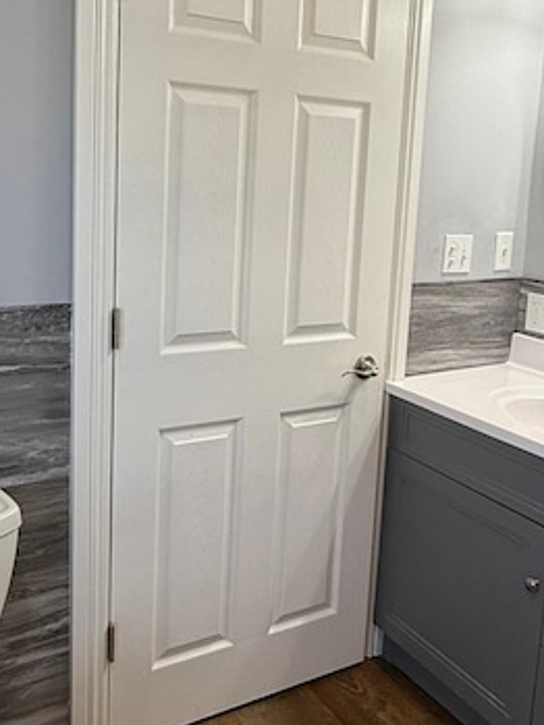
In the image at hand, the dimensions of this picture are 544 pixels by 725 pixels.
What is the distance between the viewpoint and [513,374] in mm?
2277

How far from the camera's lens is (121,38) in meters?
1.44

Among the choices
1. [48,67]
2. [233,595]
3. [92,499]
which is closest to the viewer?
[48,67]

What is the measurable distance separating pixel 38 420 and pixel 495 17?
66.3 inches

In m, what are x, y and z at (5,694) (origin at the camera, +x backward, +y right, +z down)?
(-1.68, -0.59, 0.71)

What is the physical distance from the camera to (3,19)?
1331mm

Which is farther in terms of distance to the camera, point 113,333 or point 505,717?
point 505,717

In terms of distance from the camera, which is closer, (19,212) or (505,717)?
(19,212)

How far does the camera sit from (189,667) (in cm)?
193

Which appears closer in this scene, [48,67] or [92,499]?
[48,67]

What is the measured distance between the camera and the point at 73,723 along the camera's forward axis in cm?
178

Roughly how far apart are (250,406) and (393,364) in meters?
0.48

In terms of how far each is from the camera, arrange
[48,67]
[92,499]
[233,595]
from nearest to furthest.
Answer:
[48,67], [92,499], [233,595]

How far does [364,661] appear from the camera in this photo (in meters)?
2.31

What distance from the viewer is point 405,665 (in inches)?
88.8

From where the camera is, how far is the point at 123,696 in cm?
185

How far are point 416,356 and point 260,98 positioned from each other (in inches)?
35.4

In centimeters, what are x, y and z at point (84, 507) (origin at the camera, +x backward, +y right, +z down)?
(-165, -42, 31)

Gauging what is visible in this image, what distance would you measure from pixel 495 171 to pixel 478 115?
0.61 feet

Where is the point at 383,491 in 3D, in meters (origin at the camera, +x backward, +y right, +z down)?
(-2.18, 0.32, 0.35)

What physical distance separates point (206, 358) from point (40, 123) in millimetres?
649

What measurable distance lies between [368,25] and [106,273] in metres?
0.93

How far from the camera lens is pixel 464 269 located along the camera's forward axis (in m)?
2.19
